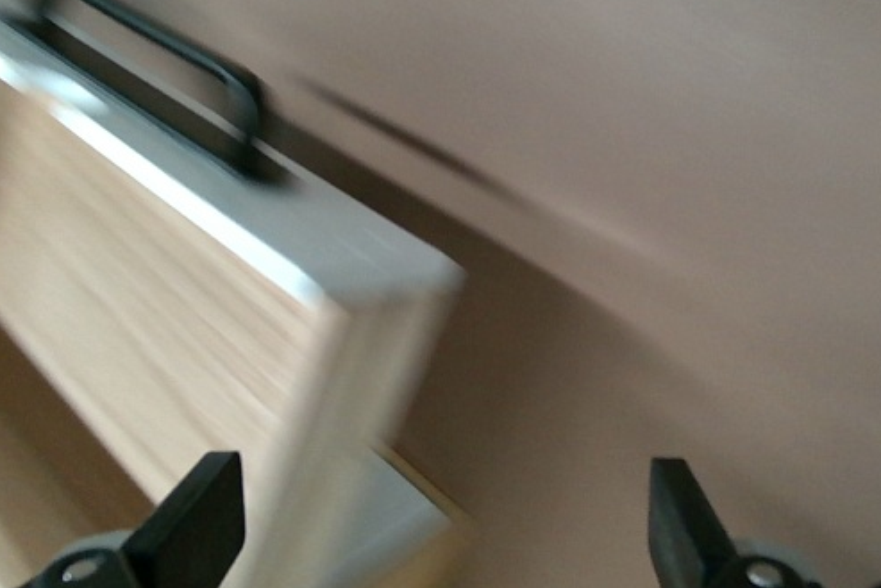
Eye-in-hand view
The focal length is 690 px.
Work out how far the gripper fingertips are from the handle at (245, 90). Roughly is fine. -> Roughly 22 cm.
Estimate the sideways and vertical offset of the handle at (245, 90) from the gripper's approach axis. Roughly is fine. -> Left: 10 cm, up: 10 cm.
